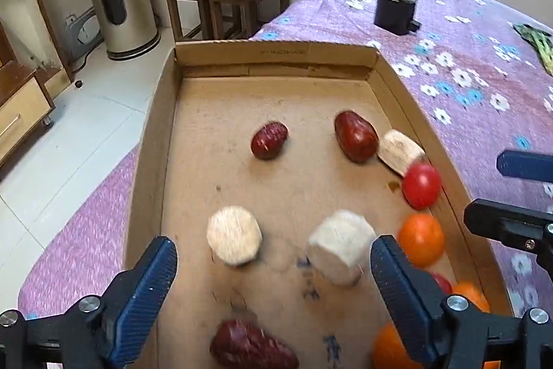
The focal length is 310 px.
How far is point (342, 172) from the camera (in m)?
0.23
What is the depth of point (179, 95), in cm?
27.3
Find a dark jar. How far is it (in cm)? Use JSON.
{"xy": [395, 5], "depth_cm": 36.3}
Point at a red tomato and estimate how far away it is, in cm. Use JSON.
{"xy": [421, 184], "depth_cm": 19.8}
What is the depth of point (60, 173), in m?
1.19
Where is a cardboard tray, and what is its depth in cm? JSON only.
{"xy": [147, 180], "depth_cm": 18.3}
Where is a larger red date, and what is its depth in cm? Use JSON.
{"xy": [356, 136], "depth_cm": 22.2}
